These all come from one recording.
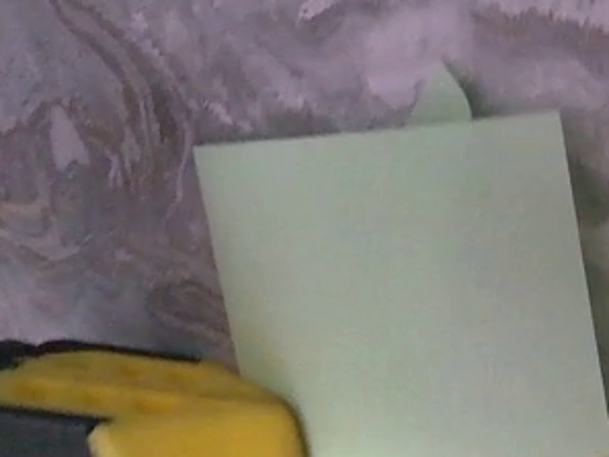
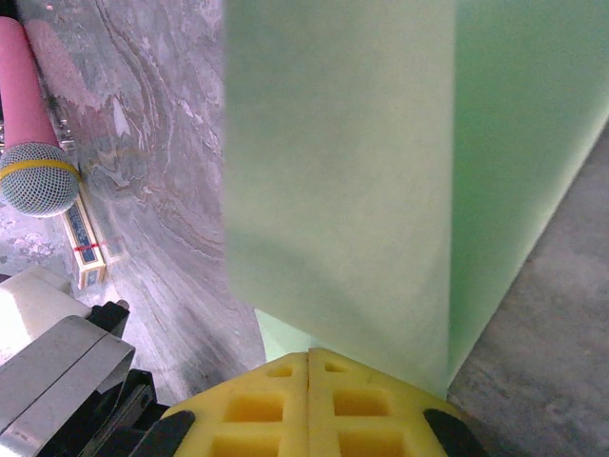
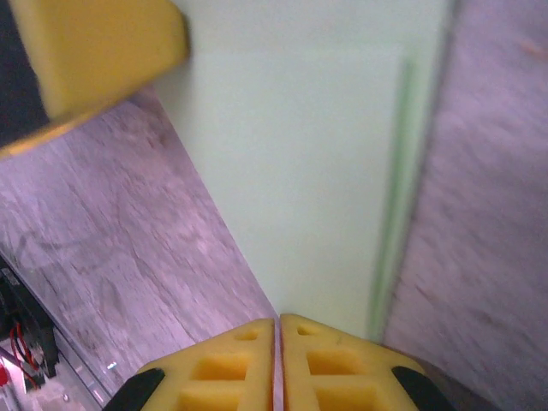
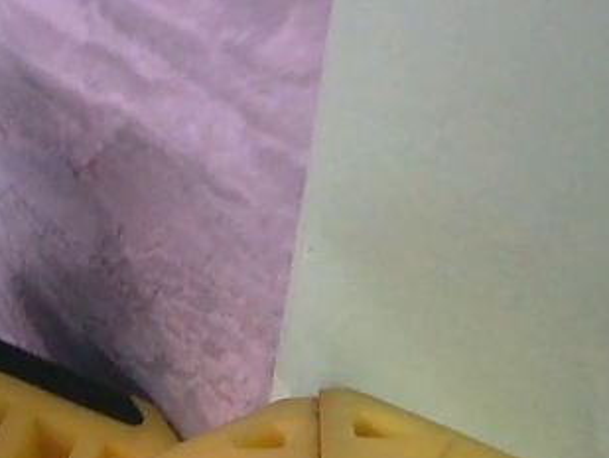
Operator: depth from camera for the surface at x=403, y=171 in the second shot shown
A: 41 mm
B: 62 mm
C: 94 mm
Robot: B
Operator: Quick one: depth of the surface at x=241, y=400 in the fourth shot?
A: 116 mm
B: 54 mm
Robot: A
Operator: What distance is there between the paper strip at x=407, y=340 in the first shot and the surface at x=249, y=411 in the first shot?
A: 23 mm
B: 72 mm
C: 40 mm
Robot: C
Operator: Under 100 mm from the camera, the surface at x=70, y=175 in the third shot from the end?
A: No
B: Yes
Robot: A
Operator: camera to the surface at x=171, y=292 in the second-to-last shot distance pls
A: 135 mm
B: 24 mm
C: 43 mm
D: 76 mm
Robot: A
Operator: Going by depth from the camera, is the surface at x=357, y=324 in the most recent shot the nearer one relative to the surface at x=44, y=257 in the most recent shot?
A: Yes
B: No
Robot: A
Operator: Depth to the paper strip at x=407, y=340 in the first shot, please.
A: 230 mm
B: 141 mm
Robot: B
